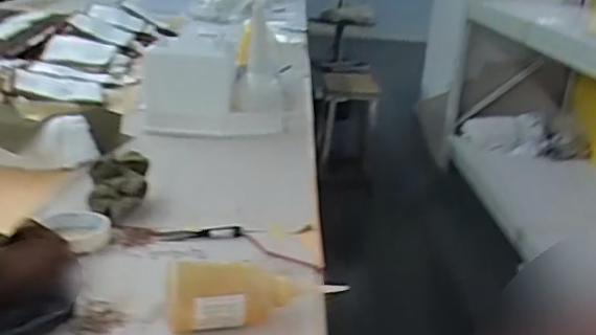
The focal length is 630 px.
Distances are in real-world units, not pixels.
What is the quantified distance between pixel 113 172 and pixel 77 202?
2.36 inches

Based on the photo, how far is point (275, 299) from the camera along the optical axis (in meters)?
0.615

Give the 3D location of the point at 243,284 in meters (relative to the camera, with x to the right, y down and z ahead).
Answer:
(-0.053, 0.112, 0.603)

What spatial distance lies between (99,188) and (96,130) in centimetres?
22.3

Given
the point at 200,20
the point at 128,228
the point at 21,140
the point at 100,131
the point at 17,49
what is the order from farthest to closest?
1. the point at 200,20
2. the point at 17,49
3. the point at 100,131
4. the point at 21,140
5. the point at 128,228

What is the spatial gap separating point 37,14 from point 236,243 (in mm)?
1742

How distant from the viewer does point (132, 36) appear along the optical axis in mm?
1782

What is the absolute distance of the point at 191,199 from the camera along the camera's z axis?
126.6 cm

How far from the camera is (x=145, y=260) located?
0.727m

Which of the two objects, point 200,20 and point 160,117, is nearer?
point 160,117

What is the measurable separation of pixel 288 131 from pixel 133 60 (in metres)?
0.593

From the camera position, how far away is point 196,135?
114.9cm

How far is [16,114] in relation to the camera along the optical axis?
3.126 ft

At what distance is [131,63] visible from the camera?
161.5cm

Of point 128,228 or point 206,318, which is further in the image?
point 128,228

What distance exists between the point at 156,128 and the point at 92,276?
511mm

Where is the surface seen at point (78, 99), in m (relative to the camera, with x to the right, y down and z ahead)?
(-0.436, -0.134, 1.252)

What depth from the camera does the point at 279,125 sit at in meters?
1.232

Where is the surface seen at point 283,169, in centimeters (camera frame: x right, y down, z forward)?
(-3.0, 0.3, 135.7)

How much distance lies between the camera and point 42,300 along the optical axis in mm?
605

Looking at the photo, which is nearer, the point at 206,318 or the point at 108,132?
the point at 206,318

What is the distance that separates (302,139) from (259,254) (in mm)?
629

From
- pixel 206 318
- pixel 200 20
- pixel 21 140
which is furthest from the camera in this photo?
pixel 200 20
